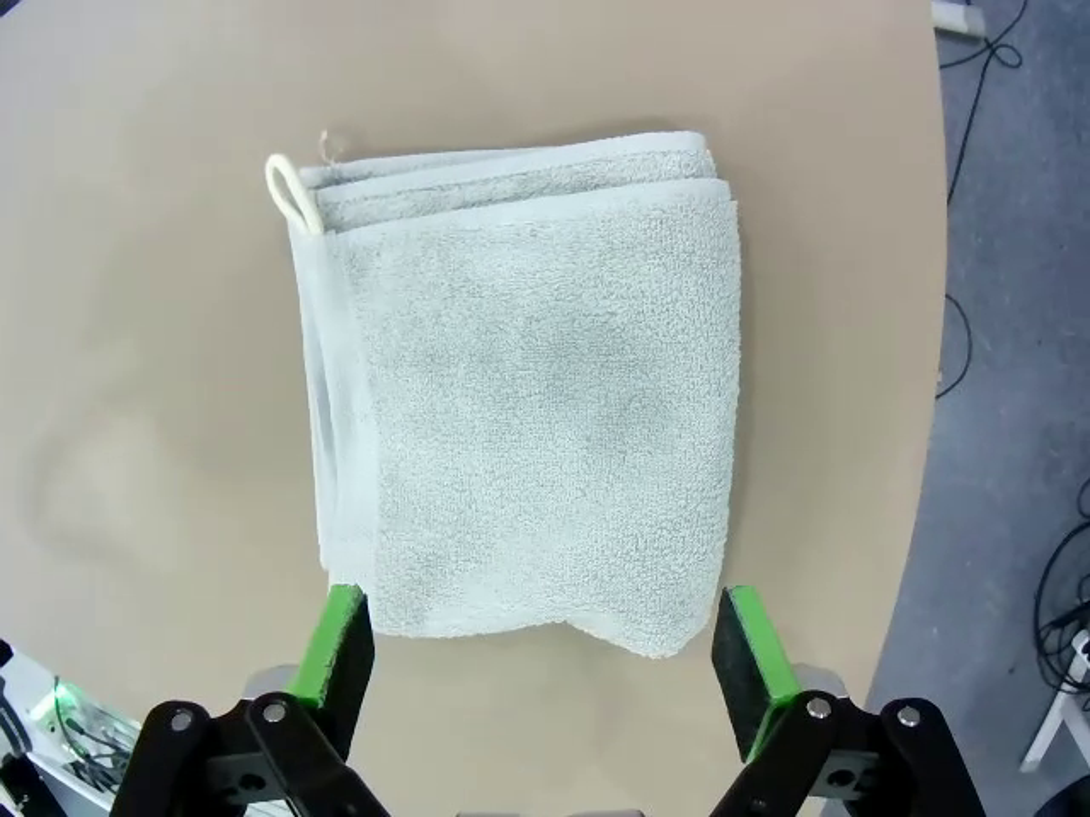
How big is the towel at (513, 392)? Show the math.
True size ≈ 17.5 cm
Edges: (499, 150), (527, 626)
Size in the image = √((527 − 499)² + (626 − 150)²) = 477 px
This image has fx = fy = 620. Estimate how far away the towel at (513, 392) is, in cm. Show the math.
Distance from the camera = focal length × true size / size in the image = 620 × 17.5 / 477 = 22.7 cm
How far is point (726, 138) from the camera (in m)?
0.20
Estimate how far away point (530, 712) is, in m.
0.28
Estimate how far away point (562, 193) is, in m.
0.20
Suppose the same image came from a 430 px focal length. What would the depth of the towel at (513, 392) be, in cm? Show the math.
Distance from the camera = focal length × true size / size in the image = 430 × 17.5 / 477 = 15.8 cm
